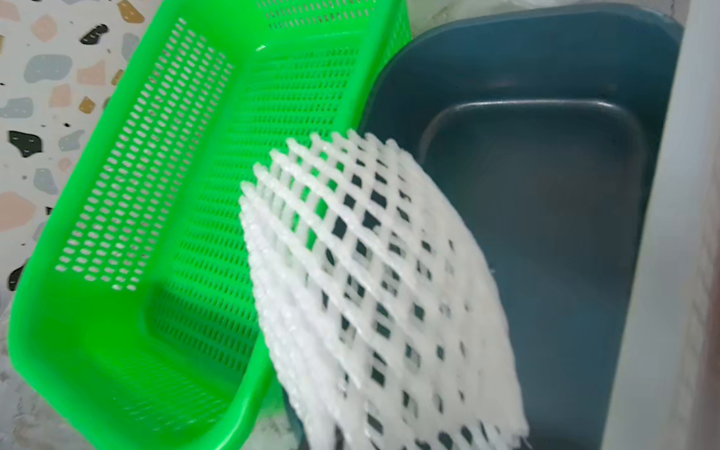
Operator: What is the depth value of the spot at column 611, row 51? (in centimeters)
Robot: 23.5 cm
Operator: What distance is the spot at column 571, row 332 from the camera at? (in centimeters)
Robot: 23.2 cm
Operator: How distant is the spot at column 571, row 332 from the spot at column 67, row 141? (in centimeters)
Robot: 65.0 cm
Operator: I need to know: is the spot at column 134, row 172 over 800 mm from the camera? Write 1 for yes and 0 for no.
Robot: 0
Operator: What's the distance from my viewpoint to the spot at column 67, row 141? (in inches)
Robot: 22.6 in
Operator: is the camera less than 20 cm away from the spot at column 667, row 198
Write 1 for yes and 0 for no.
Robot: 1
